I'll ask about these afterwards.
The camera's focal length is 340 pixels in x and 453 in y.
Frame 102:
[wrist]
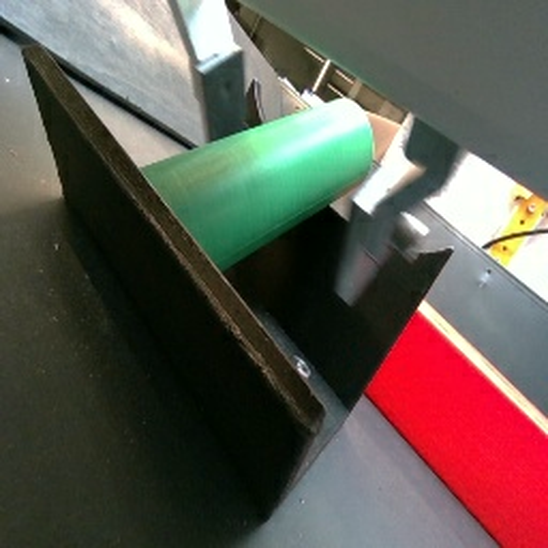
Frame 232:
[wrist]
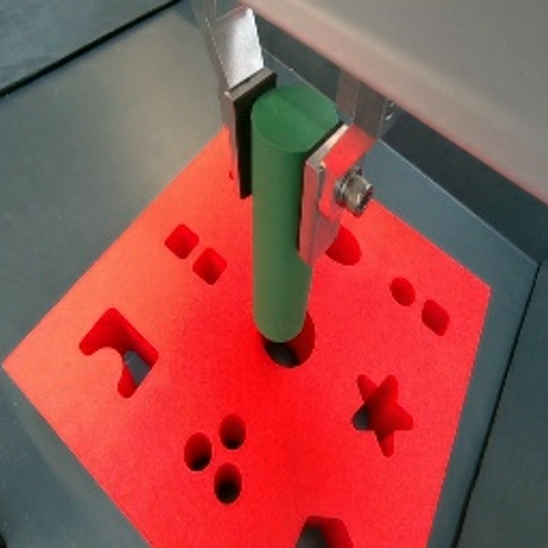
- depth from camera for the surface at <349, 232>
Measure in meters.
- 0.252m
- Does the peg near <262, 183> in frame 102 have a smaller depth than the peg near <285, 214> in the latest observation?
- yep
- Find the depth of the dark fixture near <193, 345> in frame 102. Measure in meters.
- 0.080m
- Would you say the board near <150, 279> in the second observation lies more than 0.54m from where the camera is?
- nope
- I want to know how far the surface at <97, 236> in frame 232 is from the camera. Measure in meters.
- 0.284m
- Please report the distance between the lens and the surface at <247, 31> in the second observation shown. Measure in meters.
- 0.123m
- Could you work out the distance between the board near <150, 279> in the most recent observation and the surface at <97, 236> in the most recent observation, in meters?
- 0.100m
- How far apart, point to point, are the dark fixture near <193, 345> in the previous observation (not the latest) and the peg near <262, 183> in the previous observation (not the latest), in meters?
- 0.048m
